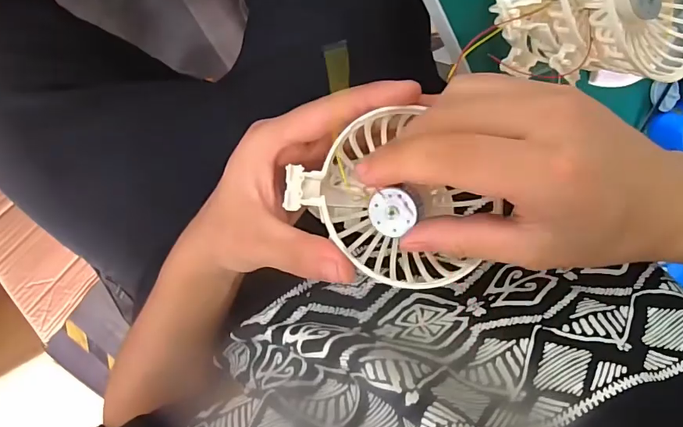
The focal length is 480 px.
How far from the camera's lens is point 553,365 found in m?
0.216

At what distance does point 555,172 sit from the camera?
15.9 cm

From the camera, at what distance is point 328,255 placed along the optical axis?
21.1 cm

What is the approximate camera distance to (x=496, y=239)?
7.80 inches

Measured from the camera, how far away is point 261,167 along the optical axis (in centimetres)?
24.2

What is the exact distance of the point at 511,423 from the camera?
0.199 metres

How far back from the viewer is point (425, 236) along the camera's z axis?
0.704ft
